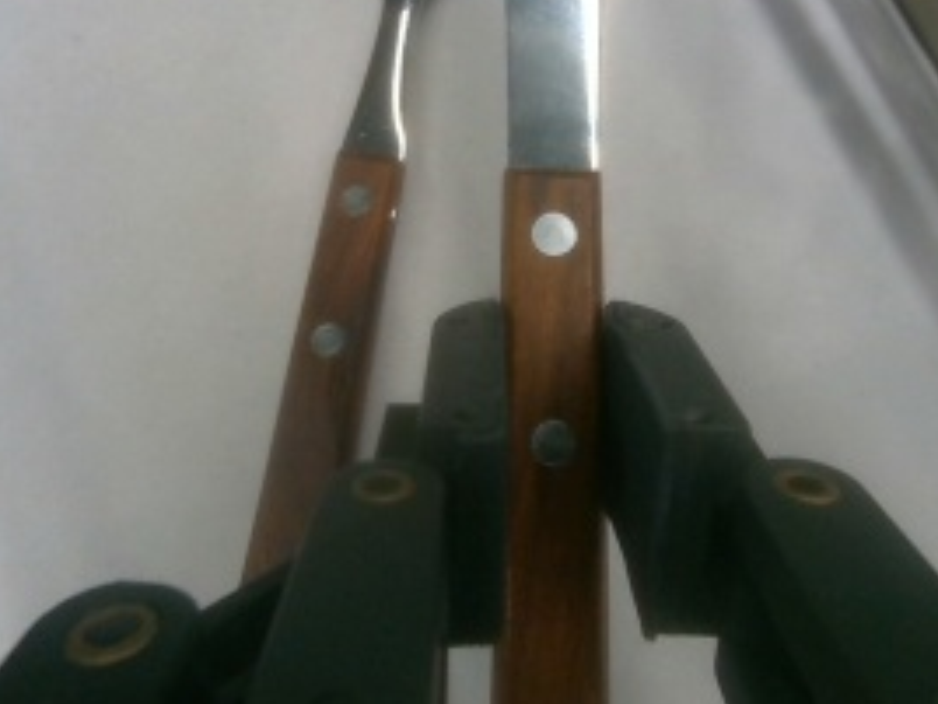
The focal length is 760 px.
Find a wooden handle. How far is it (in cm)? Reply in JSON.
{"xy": [313, 443], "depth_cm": 13.5}
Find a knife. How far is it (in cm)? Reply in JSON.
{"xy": [551, 649], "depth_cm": 8.4}
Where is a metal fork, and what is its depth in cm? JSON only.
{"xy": [355, 232], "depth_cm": 14.3}
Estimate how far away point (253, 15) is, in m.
0.163
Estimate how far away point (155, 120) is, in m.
0.159
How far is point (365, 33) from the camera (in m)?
0.161
